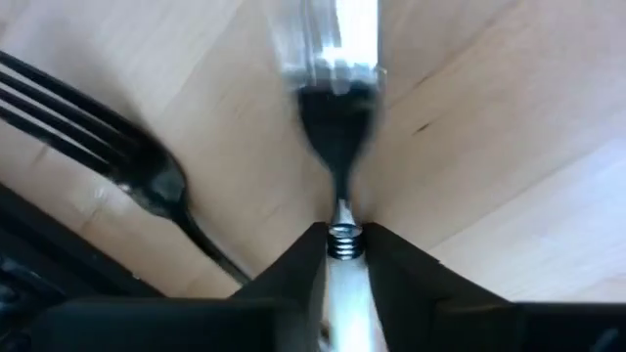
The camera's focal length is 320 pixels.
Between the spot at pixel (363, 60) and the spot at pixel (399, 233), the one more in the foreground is the spot at pixel (363, 60).
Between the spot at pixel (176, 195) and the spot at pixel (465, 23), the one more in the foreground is the spot at pixel (465, 23).
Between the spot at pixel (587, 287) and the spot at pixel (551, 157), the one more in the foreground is the spot at pixel (551, 157).
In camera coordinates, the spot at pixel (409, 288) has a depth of 68 millimetres.
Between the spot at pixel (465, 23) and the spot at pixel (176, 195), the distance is 104 millimetres.
